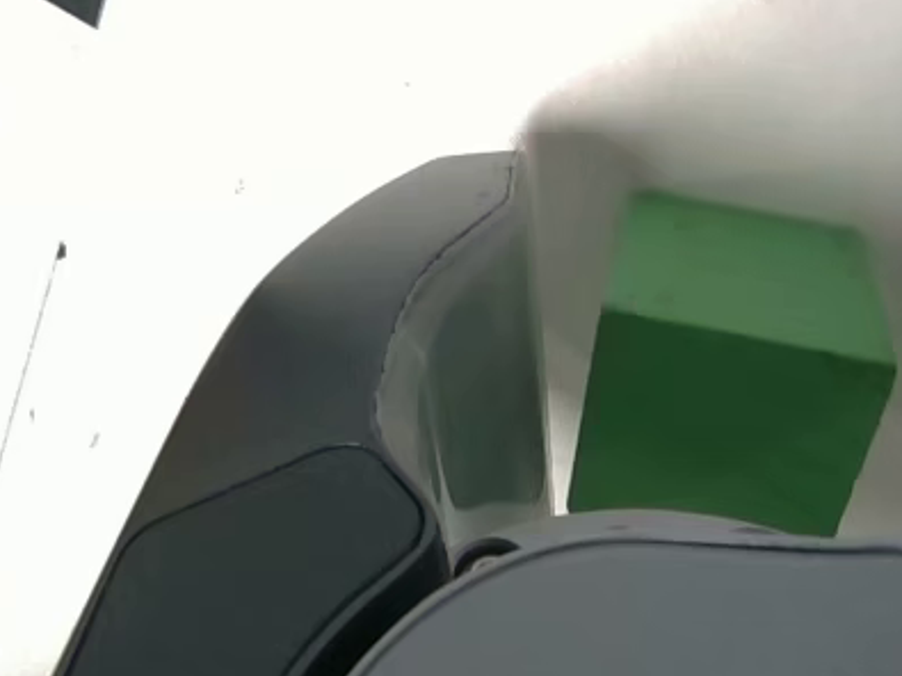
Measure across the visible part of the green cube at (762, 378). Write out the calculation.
True size: about 3.9 cm
Endpoints: (594, 347), (883, 401)
Size in pixels = sqrt((883 - 594)^2 + (401 - 347)^2) = 294 px
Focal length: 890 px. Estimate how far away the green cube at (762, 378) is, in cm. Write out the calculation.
Depth = focal length * true size / size in pixels = 890 * 3.9 / 294 = 11.8 cm
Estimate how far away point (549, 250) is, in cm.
16.4
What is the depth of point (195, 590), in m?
0.065
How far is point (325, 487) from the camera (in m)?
0.071
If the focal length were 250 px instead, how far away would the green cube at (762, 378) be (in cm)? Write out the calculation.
Depth = focal length * true size / size in pixels = 250 * 3.9 / 294 = 3.3 cm
